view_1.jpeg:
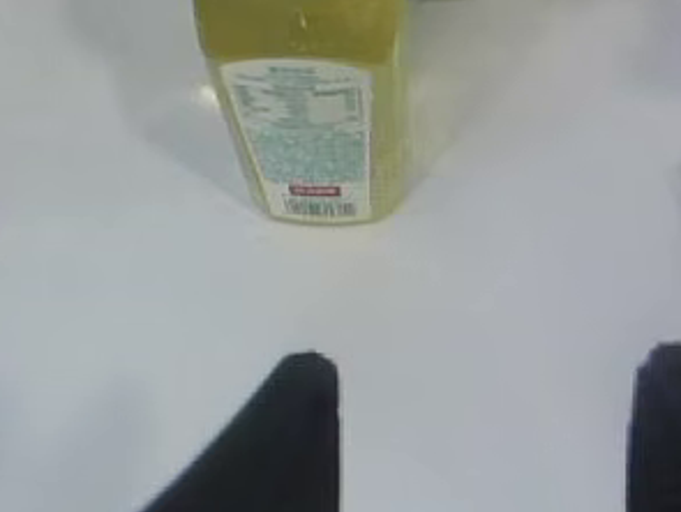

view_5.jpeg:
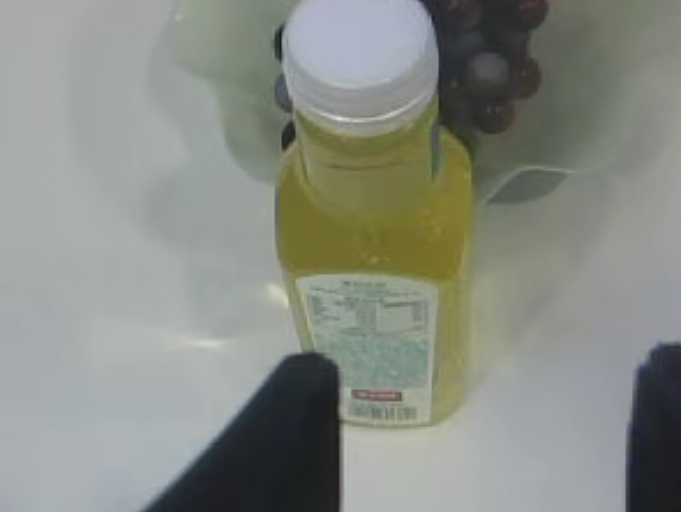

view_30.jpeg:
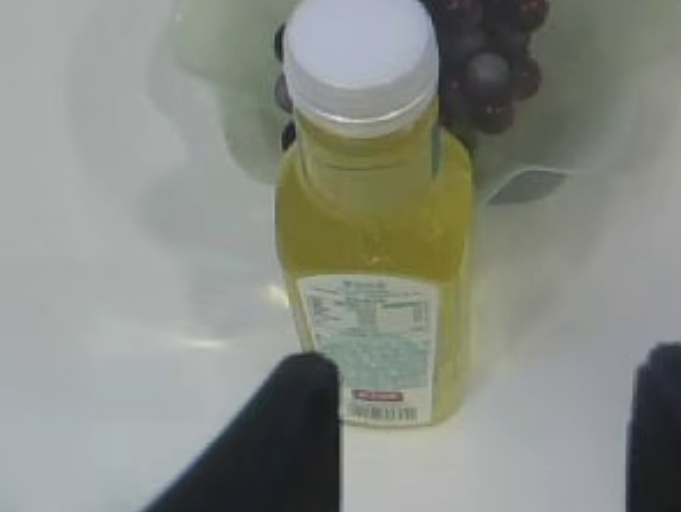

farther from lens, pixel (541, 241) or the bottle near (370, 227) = pixel (541, 241)
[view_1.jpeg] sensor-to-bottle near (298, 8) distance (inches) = 12.1
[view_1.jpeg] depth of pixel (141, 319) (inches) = 16.9
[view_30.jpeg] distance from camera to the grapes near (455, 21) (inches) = 17.0
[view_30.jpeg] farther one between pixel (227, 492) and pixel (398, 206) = pixel (398, 206)
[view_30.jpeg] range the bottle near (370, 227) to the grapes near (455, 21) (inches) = 5.3
